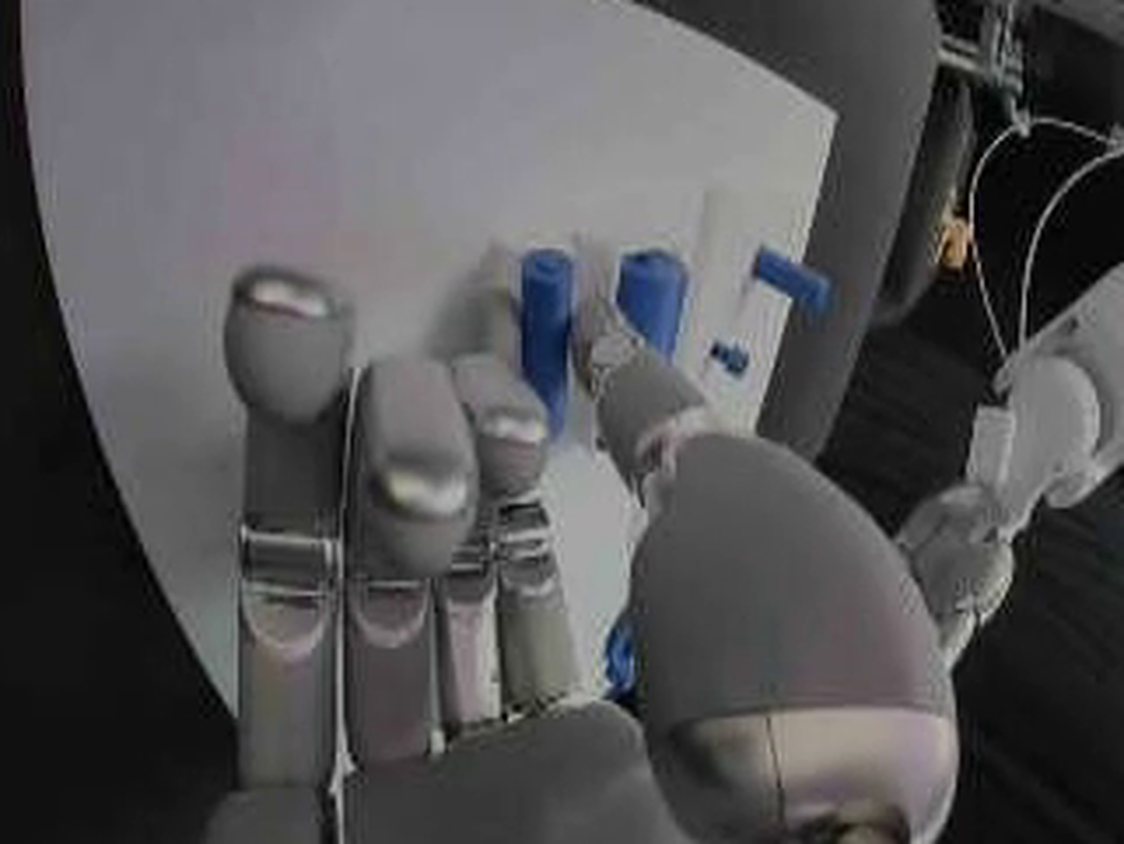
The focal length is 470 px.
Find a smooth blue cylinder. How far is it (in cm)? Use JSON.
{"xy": [653, 281], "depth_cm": 14.8}
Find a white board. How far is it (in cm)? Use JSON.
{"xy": [372, 113], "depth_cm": 9.5}
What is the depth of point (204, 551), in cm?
10.2
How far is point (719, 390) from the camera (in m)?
0.283
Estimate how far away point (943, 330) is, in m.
2.346
